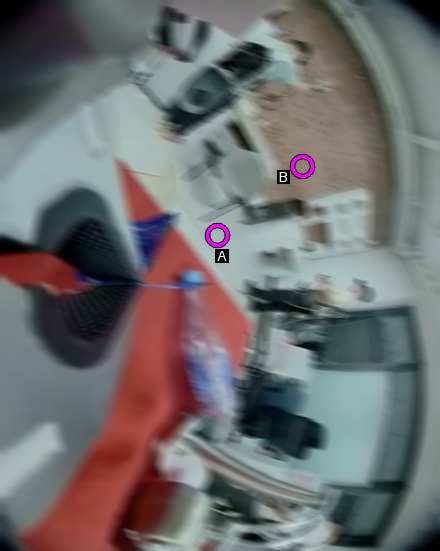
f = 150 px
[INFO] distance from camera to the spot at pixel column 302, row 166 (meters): 1.71
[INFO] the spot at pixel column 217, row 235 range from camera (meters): 1.69
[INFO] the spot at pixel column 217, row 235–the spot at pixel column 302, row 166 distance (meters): 1.63
